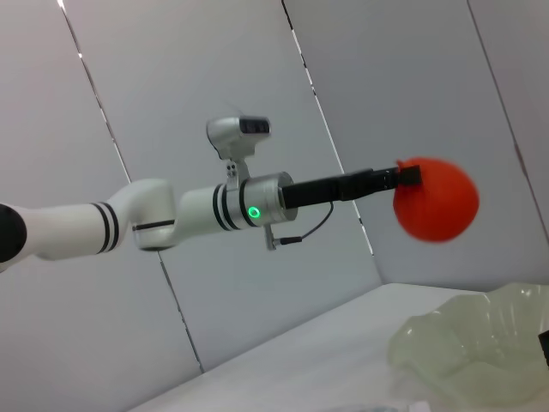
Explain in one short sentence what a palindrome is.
A palindrome is a word or phrase that reads the same forwards and backwards.
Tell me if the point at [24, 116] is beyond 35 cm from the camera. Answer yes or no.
yes
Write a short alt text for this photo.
White robot arm holding a red object near a pale bowl
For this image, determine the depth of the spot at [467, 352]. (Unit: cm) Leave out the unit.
59.4
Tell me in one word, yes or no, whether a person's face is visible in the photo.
No
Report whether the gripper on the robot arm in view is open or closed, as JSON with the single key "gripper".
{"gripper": "closed"}
